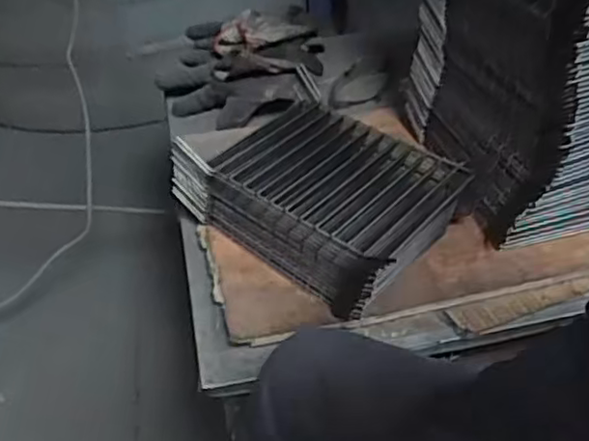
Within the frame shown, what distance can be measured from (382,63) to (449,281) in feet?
1.575

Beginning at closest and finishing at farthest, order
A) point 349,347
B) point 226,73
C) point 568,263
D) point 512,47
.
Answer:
1. point 349,347
2. point 512,47
3. point 568,263
4. point 226,73

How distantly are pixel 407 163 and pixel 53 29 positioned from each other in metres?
1.179

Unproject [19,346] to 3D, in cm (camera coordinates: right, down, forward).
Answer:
(-52.8, 24.4, 132.8)

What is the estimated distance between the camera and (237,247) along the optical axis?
80.4 centimetres

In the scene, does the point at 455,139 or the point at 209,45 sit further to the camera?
the point at 209,45

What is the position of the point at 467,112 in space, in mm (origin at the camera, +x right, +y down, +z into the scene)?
(215, -134, 820)

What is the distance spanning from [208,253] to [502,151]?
1.199ft

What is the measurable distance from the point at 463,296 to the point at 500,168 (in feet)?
0.516

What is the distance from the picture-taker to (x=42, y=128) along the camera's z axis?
183.0cm

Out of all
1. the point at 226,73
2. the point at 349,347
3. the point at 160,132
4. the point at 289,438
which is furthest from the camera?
the point at 160,132

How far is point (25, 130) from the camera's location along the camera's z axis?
1.851 m

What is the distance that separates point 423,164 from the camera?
794mm

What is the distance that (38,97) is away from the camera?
5.792ft

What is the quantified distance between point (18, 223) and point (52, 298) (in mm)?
202

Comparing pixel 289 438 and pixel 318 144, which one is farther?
pixel 318 144

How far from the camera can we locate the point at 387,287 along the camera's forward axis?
29.24 inches

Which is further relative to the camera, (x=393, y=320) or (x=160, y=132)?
(x=160, y=132)

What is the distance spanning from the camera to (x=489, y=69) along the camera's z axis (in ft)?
2.495

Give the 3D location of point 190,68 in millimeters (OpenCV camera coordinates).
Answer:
(-161, -239, 1055)

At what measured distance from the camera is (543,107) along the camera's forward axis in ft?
2.262

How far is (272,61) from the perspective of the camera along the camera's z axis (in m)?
0.974

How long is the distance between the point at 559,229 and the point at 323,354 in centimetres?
37.2
